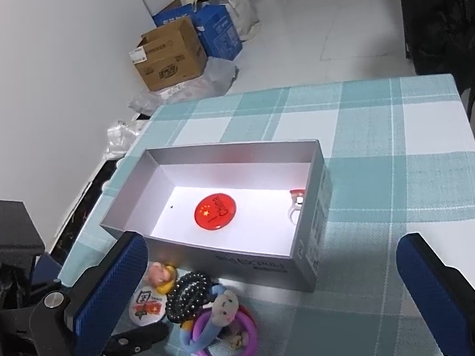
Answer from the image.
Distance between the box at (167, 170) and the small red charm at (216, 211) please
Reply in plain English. Around 3.0 in, point to point.
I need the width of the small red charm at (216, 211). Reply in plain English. That'd be about 1.7 in.
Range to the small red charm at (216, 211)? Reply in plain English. 10.8 in or so.
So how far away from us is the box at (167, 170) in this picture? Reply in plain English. About 12.1 in from the camera.
